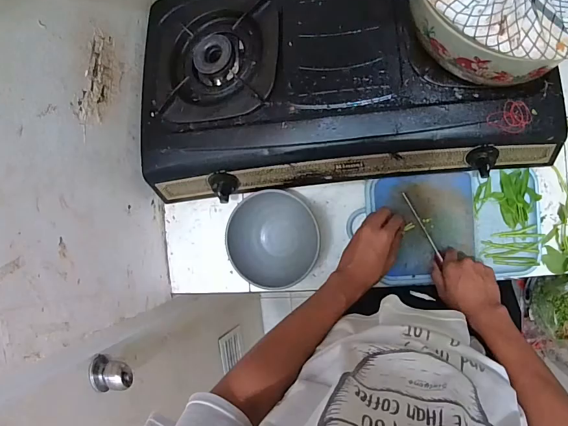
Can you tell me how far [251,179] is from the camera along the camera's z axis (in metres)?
0.65

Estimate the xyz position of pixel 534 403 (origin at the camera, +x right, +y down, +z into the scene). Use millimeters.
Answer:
(283, 229, 362)

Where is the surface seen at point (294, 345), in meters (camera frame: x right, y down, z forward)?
(0.009, 0.162, 0.476)

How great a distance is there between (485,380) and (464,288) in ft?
0.60

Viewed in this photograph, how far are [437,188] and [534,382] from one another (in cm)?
35.6

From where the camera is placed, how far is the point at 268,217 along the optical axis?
717 mm

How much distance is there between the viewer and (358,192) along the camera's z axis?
0.68 metres

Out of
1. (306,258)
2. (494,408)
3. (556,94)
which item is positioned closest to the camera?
(494,408)

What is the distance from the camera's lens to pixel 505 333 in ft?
1.54

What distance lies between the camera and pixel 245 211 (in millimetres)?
709

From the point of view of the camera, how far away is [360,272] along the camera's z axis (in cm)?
57.0

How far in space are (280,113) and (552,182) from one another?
49.6 centimetres

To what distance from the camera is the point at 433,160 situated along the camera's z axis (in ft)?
1.96

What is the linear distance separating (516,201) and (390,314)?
33.9 centimetres

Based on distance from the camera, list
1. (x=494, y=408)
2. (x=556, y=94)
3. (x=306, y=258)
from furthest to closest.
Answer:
(x=306, y=258) → (x=556, y=94) → (x=494, y=408)

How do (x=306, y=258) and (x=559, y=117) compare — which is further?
(x=306, y=258)

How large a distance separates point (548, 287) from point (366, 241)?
0.70 meters

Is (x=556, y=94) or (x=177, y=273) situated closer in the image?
(x=556, y=94)

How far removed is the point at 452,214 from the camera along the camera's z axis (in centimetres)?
62.1

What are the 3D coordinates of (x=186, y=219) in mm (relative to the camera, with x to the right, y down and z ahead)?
(-194, 10, 778)

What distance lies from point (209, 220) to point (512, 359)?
576 mm

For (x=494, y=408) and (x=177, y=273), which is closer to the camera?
(x=494, y=408)

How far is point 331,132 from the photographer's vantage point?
58.5cm
